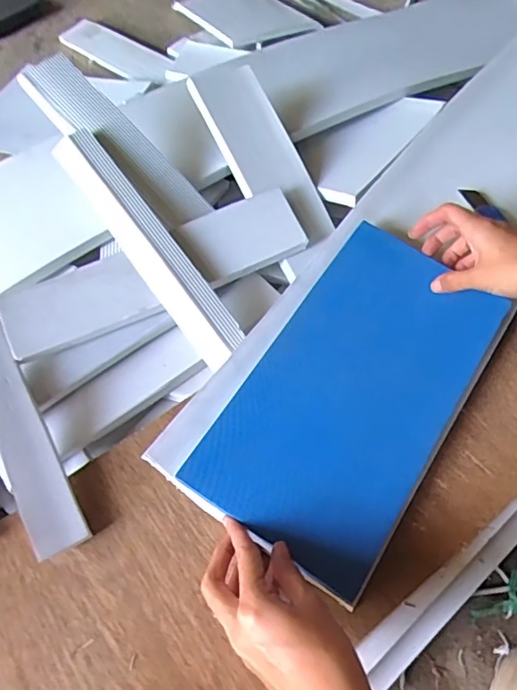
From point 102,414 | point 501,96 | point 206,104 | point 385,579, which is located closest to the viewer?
point 385,579

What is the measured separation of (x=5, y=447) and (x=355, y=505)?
0.271 metres

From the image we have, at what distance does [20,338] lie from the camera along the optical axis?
0.436 meters

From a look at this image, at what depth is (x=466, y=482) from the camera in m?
0.414

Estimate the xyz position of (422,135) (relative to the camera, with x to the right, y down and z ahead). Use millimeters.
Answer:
(183, -233, 578)

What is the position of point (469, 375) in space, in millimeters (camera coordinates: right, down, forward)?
(184, 27, 455)

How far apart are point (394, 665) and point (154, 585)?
187 mm

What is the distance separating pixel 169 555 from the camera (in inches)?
15.32

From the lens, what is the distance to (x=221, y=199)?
0.577m

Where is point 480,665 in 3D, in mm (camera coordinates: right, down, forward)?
(181, 261, 425)

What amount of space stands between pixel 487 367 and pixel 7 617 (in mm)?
428

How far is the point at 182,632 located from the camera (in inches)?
14.41

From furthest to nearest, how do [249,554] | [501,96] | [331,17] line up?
[331,17] → [501,96] → [249,554]

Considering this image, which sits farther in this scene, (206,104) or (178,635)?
(206,104)

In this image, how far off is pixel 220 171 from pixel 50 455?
1.077 ft

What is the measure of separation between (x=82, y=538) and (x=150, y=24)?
2.781 ft

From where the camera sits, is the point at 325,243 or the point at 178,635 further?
the point at 325,243

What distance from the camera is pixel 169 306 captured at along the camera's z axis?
0.466m

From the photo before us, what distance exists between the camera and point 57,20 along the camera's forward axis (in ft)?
2.904

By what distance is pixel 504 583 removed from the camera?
449 mm

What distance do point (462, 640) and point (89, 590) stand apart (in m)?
0.305

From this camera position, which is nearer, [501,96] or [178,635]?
[178,635]

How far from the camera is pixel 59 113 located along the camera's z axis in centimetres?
52.5
